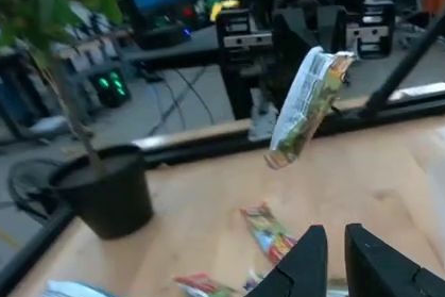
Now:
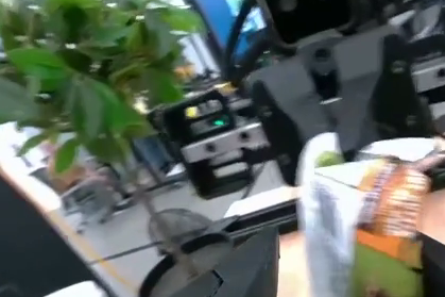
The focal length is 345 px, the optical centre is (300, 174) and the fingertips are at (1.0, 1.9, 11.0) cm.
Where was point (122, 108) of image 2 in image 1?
[66, 7]
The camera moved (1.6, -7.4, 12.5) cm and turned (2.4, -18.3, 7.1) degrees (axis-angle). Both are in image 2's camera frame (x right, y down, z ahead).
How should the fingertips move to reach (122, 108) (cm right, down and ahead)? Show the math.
Match in image 1: (66, 7)
Lens distortion: small
Corrected for the turn = (66, 7) rotated by (-2.4, 18.3, -7.1) degrees = (190, 66)
Disparity in x = 190 - 122 = 68 px
Pixels from centre = 190 - 300 = -110 px
Depth = (focal length × move right - pixels from centre × move ahead) / disparity = (345 × 1.6 - (-110) × 12.5) / 68 = (552 - (-1375)) / 68 = 1927 / 68 = 28.3 cm
Right of the camera = (x - centre x) × depth / focal length = (122 - 300) × 28.3 / 345 = -14.6 cm
Down from the camera = (y - centre y) × depth / focal length = (108 - 174) × 28.3 / 345 = -5.4 cm
From the fingertips = (right, down, depth) - fingertips = (-14.6, -5.4, 28.3) - (1.0, 1.9, 11.0) = (-15.6, -7.3, 17.3) cm
Between the fingers? no
